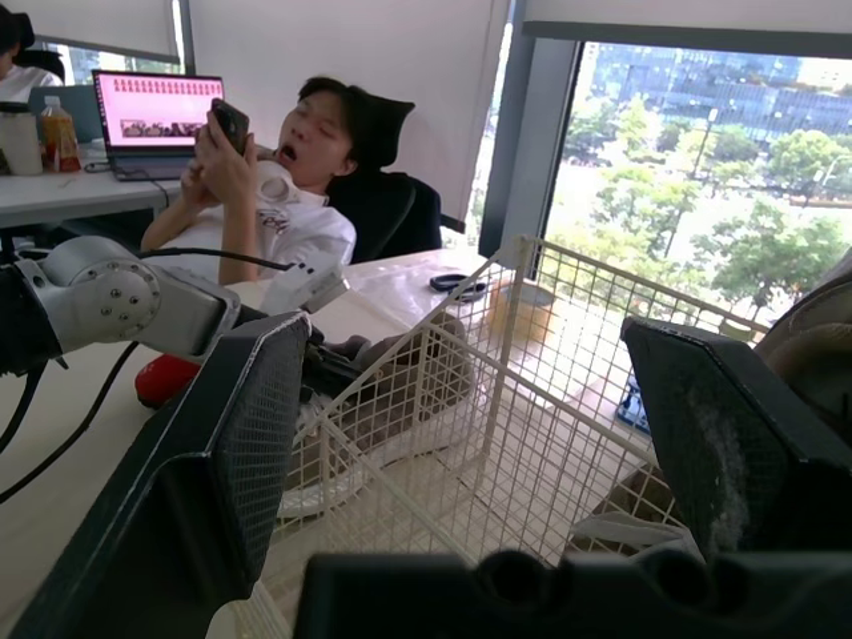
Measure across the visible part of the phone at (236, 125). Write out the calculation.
Real size ≈ 8.0 cm
Opposite edges: (220, 99), (246, 141)
Apparent size = √((246 − 220)² + (141 − 99)²) = 49 px
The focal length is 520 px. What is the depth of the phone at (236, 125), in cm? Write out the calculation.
Distance from the camera = focal length × real size / apparent size = 520 × 8.0 / 49 = 84.9 cm
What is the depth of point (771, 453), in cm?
6.1
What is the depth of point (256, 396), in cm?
7.3
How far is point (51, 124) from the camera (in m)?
1.124
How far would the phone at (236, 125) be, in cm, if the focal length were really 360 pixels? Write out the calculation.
Distance from the camera = focal length × real size / apparent size = 360 × 8.0 / 49 = 58.8 cm
